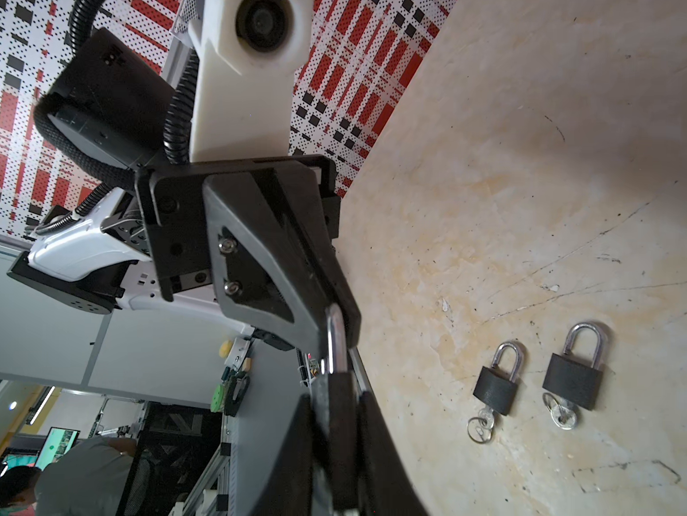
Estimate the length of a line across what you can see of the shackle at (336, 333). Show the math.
Real size ≈ 1.9 cm
Edge pixels: (336, 304), (337, 371)
Apparent size = √((337 − 336)² + (371 − 304)²) = 67 px
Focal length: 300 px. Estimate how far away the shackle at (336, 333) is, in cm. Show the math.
Depth = focal length × real size / apparent size = 300 × 1.9 / 67 = 8.5 cm
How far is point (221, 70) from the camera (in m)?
0.12
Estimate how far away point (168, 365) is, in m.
0.92
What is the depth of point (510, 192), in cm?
34.3
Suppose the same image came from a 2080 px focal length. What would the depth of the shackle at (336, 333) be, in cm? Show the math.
Depth = focal length × real size / apparent size = 2080 × 1.9 / 67 = 59.0 cm
